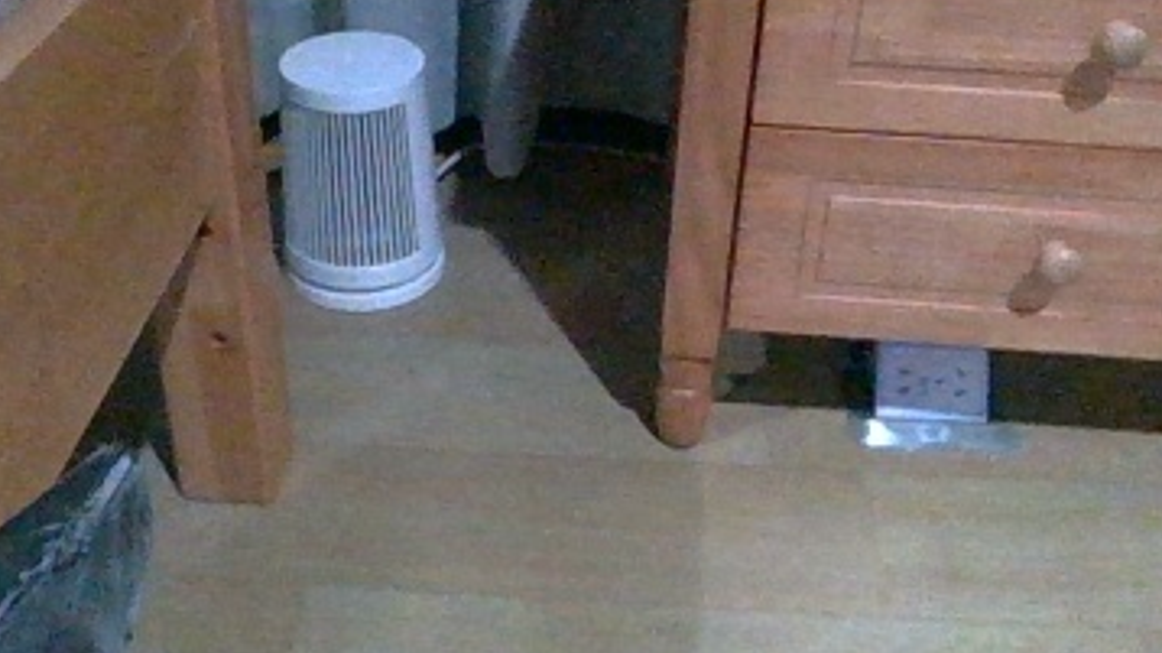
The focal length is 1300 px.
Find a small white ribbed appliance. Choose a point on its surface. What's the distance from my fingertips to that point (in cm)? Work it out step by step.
Where the fingertips would meet: pixel (657, 506), depth ≈ 10.2 cm
Small white ribbed appliance: pixel (361, 170), depth ≈ 91.4 cm
Ahead = object depth − fingertip depth = 91.4 − 10.2 = 81.2 cm
Right of the fingertips ≈ -13.7 cm
Down from the fingertips ≈ -6.6 cm
Straight-line distance = √(ahead² + right² + down²) = √(81.2² + (-13.7)² + (-6.6)²) = 82.6 cm
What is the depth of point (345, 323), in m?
1.00
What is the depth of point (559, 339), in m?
0.99
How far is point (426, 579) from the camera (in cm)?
79.4
